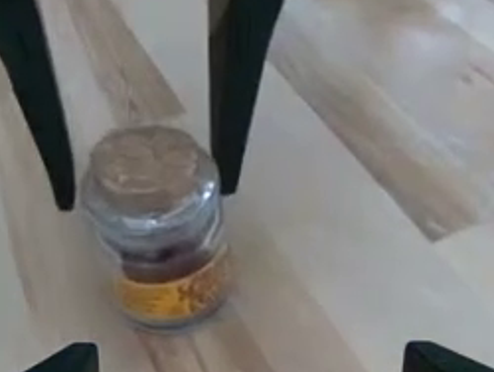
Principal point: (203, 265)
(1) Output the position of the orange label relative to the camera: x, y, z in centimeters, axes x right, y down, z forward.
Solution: (-0.7, 1.1, 19.6)
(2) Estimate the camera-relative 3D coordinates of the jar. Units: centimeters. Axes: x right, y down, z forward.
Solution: (-1.4, -2.3, 17.5)
